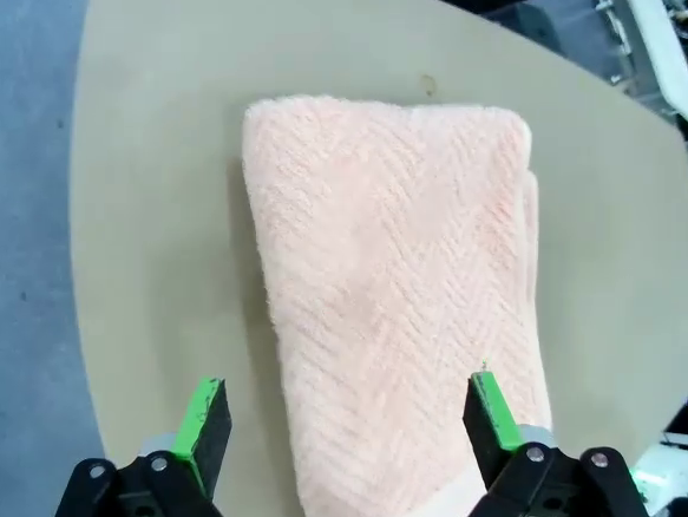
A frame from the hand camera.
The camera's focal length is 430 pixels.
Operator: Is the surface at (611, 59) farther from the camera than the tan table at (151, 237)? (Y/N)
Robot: Y
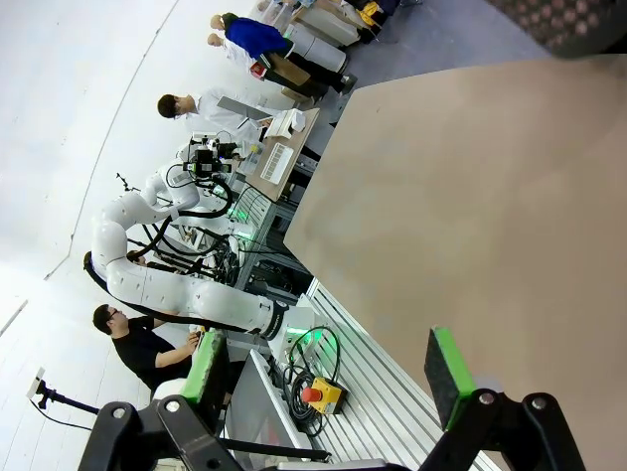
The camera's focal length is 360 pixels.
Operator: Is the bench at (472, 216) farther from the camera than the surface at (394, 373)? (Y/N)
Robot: N
